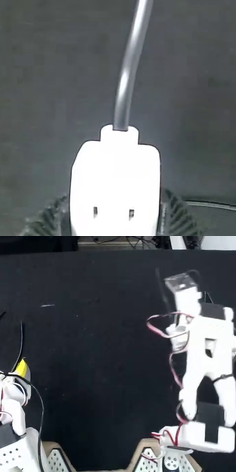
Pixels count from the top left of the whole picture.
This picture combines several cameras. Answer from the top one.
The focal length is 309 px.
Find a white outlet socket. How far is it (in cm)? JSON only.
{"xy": [114, 205], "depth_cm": 11.6}
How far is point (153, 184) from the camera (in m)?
0.118
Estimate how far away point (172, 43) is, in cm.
18.0
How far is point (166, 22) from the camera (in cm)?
17.7
